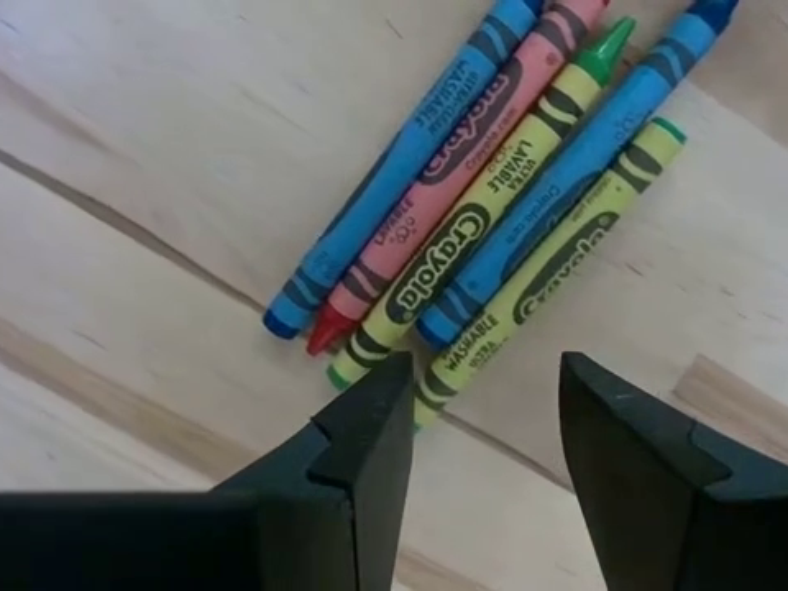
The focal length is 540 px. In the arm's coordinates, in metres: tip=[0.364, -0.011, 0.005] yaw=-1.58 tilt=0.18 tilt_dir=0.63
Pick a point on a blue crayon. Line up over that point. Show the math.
Blue crayon: at (572, 173)
Spot straight below the gripper: (499, 366)
Gap right in the picture ≈ 0.013 m
Gap up in the picture ≈ 0.042 m
Picture right, in the arm's axes = (cos(yaw), sin(yaw)) = (cos(-1.58), sin(-1.58)) = (-0.009, -1.000)
Picture up, in the arm's axes = (-sin(yaw), cos(yaw)) = (1.000, -0.009)
Move = gap right · picture right + gap up · picture up = 0.013 · (-0.009, -1.000) + 0.042 · (1.000, -0.009) = (0.042, -0.013) m
Target = tip + move = (0.364, -0.011) + (0.042, -0.013) = (0.406, -0.024) m
Length of the move = √(0.042² + (-0.013)²) = 0.044 m
Lined up before moving (within 0.02 m)? 0.044 ≥ 0.02, so no
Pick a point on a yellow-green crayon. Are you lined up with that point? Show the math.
Yellow-green crayon: at (644, 158)
Spot straight below the gripper: (499, 366)
Gap right in the picture ≈ 0.027 m
Gap up in the picture ≈ 0.045 m
Picture right, in the arm's axes = (cos(yaw), sin(yaw)) = (cos(-1.58), sin(-1.58)) = (-0.009, -1.000)
Picture up, in the arm's axes = (-sin(yaw), cos(yaw)) = (1.000, -0.009)
Move = gap right · picture right + gap up · picture up = 0.027 · (-0.009, -1.000) + 0.045 · (1.000, -0.009) = (0.045, -0.027) m
Target = tip + move = (0.364, -0.011) + (0.045, -0.027) = (0.409, -0.038) m
Length of the move = √(0.045² + (-0.027)²) = 0.052 m
Lined up (within 0.02 m)? 0.052 ≥ 0.02, so no
